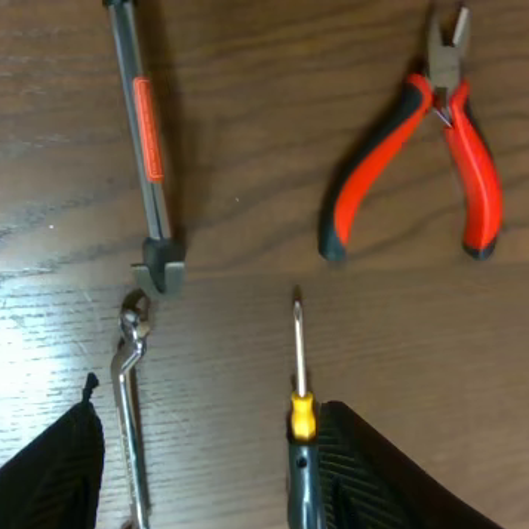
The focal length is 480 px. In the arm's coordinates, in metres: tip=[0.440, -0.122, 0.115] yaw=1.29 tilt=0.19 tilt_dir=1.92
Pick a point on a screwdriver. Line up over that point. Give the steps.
Screwdriver: pixel (305, 508)
Going straight down, the gripper lands at: (164, 256)
Offset right in the image ≈ 0.070 m
Offset up in the image ≈ -0.137 m
Image right, in the arm's axes = (cos(yaw), sin(yaw)) = (cos(1.29), sin(1.29)) = (0.277, 0.961)
Image up, in the arm's axes = (-sin(yaw), cos(yaw)) = (-0.961, 0.277)
Move = offset right * image right + offset up * image up = 0.070 * (0.277, 0.961) + (-0.137) * (-0.961, 0.277) = (0.151, 0.029) m
New position = tip + move = (0.440, -0.122) + (0.151, 0.029) = (0.591, -0.093) m
Length of the move = sqrt(0.151^2 + 0.029^2) = 0.154 m
Lined up before the move (within 0.02 m)? 0.154 >= 0.02, so no
